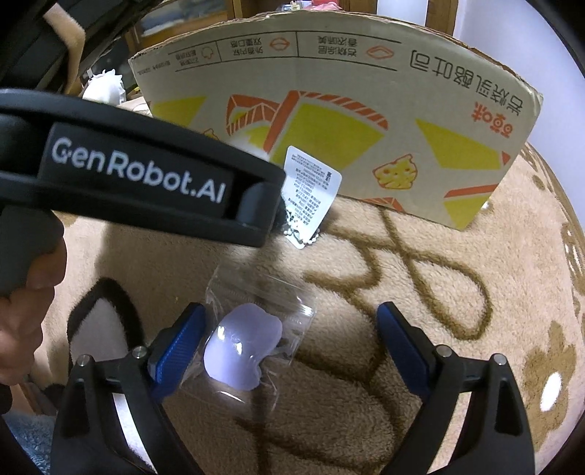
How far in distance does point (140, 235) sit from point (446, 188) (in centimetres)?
18.7

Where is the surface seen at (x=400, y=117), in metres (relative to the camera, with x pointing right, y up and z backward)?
(0.051, 0.059, -0.085)

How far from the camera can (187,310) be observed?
0.287ft

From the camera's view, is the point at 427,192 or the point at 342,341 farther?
the point at 427,192

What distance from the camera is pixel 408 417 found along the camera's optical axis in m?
0.07

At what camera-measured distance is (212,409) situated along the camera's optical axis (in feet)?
0.24

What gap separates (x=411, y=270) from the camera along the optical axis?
3.97 inches

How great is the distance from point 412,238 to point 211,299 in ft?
0.35

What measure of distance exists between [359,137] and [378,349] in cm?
10.3

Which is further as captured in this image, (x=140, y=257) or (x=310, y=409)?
(x=140, y=257)

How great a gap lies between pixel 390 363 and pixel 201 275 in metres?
0.10

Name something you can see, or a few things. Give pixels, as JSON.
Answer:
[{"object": "clear plastic bag", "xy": [263, 303]}]

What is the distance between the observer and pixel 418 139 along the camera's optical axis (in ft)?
0.29

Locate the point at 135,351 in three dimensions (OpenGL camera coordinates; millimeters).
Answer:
(-59, -41, -63)

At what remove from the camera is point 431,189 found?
0.11 metres

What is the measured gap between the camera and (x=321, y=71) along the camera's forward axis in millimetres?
79

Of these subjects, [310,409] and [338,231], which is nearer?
[310,409]

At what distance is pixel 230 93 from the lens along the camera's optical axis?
4.05 inches
